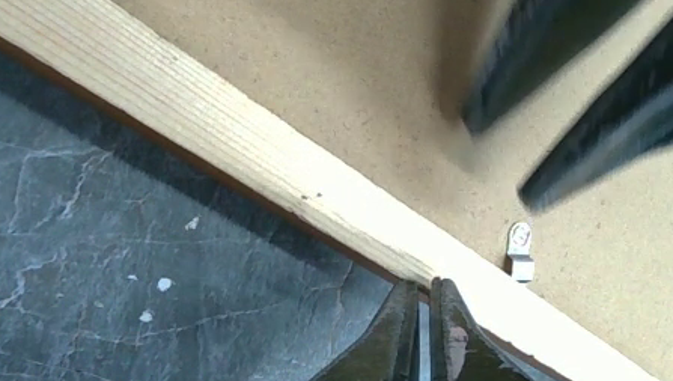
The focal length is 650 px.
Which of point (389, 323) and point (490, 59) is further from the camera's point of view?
point (490, 59)

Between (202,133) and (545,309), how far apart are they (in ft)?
0.330

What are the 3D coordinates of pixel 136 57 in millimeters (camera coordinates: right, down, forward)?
(-33, -22, 114)

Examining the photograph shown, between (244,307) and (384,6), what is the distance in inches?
2.91

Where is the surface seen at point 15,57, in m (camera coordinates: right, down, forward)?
(-0.051, -0.021, 0.114)

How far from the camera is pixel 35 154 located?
128 mm

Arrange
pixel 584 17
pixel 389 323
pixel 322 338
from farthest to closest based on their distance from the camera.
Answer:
1. pixel 322 338
2. pixel 584 17
3. pixel 389 323

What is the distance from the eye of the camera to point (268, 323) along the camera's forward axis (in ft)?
0.496

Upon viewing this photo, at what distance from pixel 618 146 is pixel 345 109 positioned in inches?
2.28

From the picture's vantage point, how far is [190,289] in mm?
142

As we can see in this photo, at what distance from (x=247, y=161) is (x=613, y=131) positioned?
6.9 centimetres

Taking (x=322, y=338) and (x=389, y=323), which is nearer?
(x=389, y=323)

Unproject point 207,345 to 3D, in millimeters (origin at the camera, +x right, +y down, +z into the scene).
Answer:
(-27, 34, 145)

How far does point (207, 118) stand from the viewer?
120 millimetres

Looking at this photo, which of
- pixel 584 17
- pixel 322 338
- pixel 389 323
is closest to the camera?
pixel 389 323

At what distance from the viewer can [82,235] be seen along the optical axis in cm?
13.2

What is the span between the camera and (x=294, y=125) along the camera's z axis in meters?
0.138

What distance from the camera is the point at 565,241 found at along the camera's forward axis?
179mm

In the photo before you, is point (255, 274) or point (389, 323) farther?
point (255, 274)

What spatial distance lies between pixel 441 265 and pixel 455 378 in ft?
0.206

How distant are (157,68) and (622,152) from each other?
91mm

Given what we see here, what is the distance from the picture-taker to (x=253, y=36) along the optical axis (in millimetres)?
133

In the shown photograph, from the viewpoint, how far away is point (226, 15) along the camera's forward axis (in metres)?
0.130
